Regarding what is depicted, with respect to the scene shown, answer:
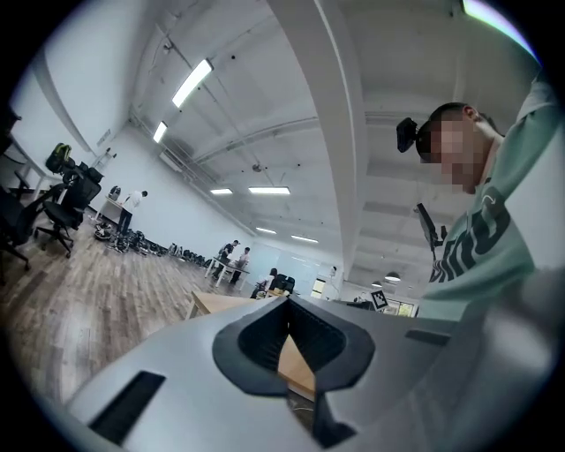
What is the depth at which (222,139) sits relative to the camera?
9.228ft

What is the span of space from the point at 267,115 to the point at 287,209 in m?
3.79

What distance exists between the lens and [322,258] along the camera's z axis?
5933 millimetres

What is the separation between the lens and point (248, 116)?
6.901 feet

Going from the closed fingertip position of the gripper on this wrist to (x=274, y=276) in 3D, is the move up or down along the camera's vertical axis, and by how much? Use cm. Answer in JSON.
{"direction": "down", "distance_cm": 110.2}

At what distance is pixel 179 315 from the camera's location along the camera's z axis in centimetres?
136.9

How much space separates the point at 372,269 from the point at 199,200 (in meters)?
8.67

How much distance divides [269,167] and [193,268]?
4.28 meters

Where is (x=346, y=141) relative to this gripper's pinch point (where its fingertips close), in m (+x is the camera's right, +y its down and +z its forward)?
(0.442, -0.694, 0.721)

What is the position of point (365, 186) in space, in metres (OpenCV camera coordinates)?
(1.983, -1.036, 2.921)

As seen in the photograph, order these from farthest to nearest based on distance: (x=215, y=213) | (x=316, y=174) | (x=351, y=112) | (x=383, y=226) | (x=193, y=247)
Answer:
(x=215, y=213)
(x=193, y=247)
(x=383, y=226)
(x=316, y=174)
(x=351, y=112)

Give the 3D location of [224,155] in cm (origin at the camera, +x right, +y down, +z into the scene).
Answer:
(-185.2, -224.1, 360.3)

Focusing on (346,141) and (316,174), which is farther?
(316,174)

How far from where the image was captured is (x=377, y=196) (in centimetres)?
303.6

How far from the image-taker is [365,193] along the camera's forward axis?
314.7 cm

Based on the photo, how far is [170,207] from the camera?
4.17m

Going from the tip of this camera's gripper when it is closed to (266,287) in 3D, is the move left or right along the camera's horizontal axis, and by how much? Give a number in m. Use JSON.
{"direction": "left", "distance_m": 0.471}

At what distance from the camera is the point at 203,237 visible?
548.4 centimetres

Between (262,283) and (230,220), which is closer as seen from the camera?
(262,283)

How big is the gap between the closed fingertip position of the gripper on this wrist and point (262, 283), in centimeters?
331.9

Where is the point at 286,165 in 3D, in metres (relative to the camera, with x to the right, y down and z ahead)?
(0.035, -1.660, 3.309)

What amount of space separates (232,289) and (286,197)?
3.73 m

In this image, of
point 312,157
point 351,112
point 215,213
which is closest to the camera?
point 351,112

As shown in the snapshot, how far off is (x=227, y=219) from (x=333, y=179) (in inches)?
247.33

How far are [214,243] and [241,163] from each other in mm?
4040

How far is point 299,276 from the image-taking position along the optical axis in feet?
18.84

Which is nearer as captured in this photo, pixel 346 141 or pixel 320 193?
pixel 346 141
